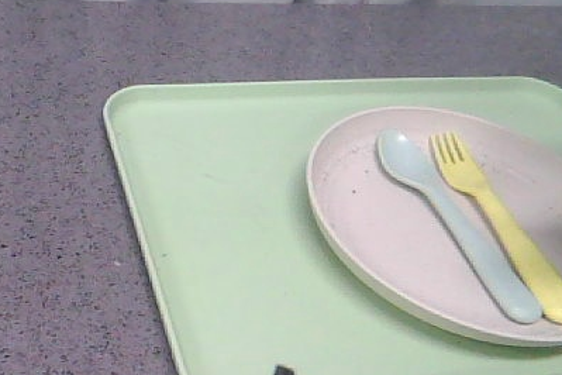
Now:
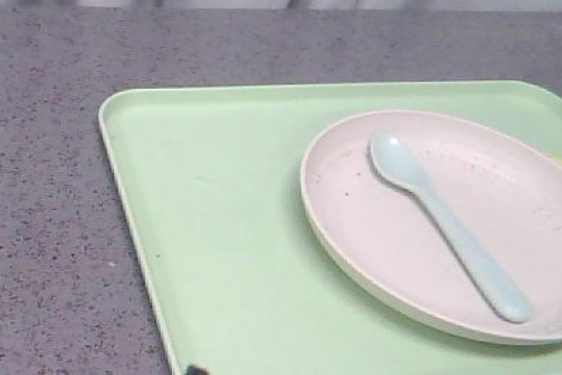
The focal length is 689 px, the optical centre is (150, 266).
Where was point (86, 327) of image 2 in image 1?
[91, 328]
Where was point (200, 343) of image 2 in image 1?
[207, 344]
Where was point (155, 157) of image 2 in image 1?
[161, 154]
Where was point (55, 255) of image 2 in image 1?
[60, 254]
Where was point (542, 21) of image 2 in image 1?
[551, 17]
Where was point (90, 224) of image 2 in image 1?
[95, 223]
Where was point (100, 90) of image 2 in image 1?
[105, 86]
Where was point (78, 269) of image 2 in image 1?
[83, 269]
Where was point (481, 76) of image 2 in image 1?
[489, 72]
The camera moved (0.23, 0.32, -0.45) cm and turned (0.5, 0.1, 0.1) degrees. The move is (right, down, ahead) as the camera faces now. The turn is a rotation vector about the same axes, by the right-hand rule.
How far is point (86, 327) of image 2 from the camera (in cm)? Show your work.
Same point in image 1: (91, 328)
Lens distortion: small
Corrected for the turn = (91, 328) rotated by (-0.5, -0.1, -0.1) degrees = (90, 334)
Parallax in y = 334 - 327 = 7 px, too small to triangulate
Estimated depth ≈ 36.0 cm
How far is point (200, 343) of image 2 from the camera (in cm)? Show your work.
Same point in image 1: (207, 344)
Lens distortion: small
Corrected for the turn = (207, 344) rotated by (-0.5, -0.1, -0.1) degrees = (206, 350)
Parallax in y = 350 - 343 = 7 px, too small to triangulate
Estimated depth ≈ 36.1 cm
